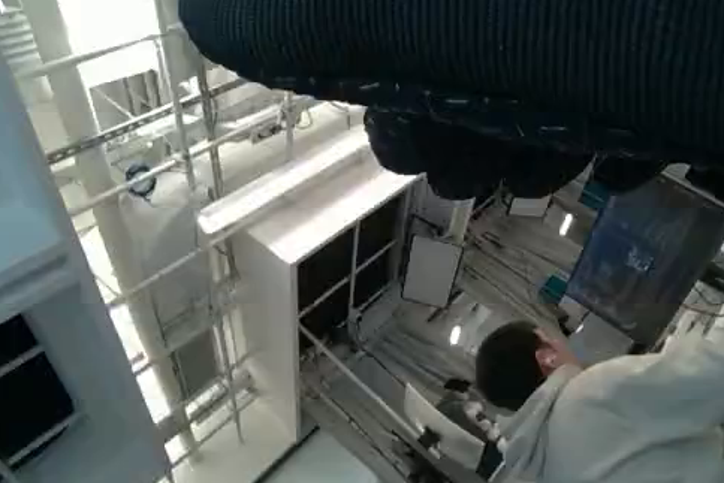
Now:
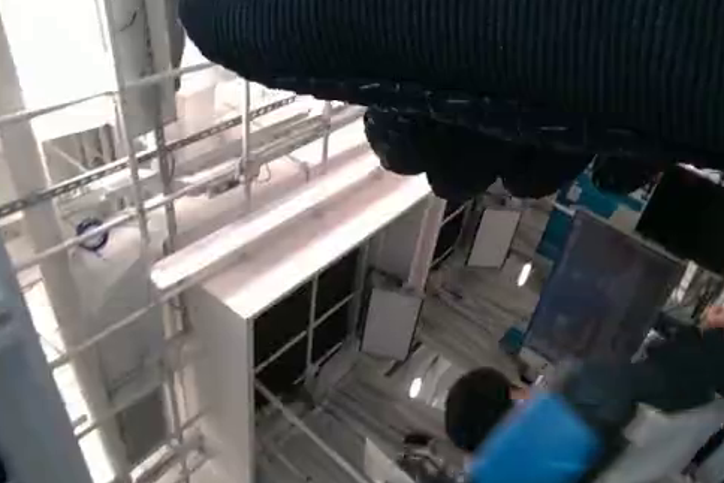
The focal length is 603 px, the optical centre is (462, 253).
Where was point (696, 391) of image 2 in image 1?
moved
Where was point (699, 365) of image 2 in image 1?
moved
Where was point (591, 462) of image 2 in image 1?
moved
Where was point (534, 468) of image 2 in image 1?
moved
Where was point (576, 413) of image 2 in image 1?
moved
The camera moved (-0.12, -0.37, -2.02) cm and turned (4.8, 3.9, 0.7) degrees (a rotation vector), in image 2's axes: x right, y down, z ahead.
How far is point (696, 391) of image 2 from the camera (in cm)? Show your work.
Match in image 1: it moved, so can't triangulate
Estimated depth ≈ 19.4 cm
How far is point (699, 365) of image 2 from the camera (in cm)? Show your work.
Match in image 1: it moved, so can't triangulate
Estimated depth ≈ 19.6 cm
